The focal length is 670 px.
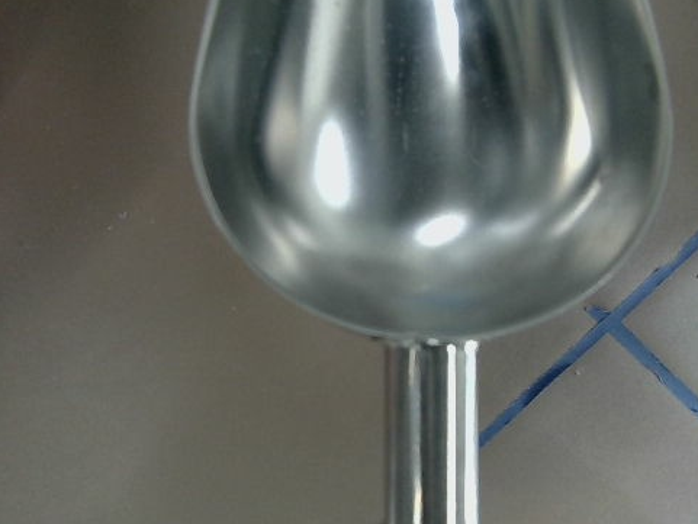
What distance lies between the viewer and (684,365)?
43.5 cm

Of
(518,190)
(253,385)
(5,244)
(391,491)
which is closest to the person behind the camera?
(391,491)

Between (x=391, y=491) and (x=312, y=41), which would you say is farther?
(x=312, y=41)

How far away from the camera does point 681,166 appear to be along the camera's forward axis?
0.374 meters

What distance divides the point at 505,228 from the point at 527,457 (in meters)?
0.339

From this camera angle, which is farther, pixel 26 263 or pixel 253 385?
pixel 253 385

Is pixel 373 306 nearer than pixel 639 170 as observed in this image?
Yes

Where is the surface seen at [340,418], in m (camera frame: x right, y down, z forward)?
(-0.005, 0.095, 0.403)

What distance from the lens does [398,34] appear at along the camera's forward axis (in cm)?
14.9

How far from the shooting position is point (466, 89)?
5.77 inches

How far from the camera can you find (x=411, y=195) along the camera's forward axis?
0.146 m

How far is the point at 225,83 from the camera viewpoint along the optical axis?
0.158 meters

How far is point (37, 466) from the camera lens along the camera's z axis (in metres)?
0.378

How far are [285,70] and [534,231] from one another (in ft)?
0.218

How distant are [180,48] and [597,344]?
295mm

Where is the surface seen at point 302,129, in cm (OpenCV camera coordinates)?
(-1.0, -2.9, 15.0)

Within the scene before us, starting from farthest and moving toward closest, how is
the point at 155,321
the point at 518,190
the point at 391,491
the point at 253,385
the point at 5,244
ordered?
the point at 253,385 > the point at 155,321 > the point at 5,244 > the point at 518,190 > the point at 391,491

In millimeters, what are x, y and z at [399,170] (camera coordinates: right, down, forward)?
(11, -20, 146)

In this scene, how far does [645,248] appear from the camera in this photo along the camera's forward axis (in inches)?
15.43

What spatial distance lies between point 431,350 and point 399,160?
0.046m

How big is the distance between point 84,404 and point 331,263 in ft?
0.897

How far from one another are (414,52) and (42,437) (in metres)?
0.323

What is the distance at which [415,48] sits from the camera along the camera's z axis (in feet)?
0.486
